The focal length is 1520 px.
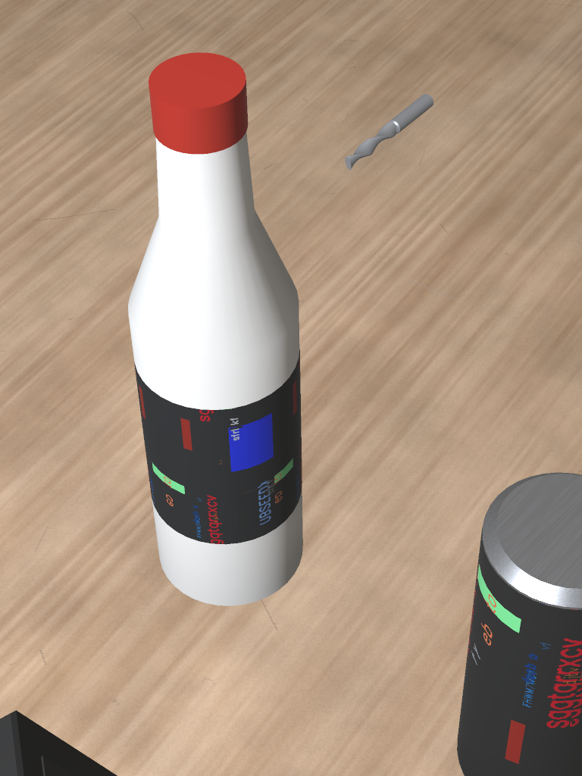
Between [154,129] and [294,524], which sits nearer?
[154,129]

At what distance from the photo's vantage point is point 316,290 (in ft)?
2.43

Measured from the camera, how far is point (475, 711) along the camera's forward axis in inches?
20.36

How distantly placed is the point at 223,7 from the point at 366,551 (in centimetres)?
42.4

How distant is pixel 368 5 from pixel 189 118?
0.49 metres

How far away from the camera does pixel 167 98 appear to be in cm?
45.9

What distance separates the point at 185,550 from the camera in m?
0.59

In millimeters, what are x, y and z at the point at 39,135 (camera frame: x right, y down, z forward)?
(-139, -139, 834)

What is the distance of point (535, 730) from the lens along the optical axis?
0.50 meters

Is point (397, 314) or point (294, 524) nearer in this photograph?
point (294, 524)

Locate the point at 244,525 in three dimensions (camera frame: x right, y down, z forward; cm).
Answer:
(-1.8, 5.2, 57.6)

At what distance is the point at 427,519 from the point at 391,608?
49 millimetres

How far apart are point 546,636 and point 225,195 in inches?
6.68

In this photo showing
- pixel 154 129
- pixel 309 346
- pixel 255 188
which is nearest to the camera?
pixel 154 129

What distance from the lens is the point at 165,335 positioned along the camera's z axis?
512 mm

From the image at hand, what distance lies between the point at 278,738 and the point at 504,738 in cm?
9.7

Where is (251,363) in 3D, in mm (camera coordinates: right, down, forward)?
(-13, -8, 517)

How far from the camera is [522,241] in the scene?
2.508ft

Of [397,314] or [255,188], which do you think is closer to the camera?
[397,314]

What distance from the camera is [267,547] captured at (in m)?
0.59

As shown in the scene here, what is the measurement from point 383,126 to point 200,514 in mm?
326

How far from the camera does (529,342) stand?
0.71 metres

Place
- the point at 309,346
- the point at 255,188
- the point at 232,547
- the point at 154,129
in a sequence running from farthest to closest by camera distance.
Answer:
the point at 255,188, the point at 309,346, the point at 232,547, the point at 154,129
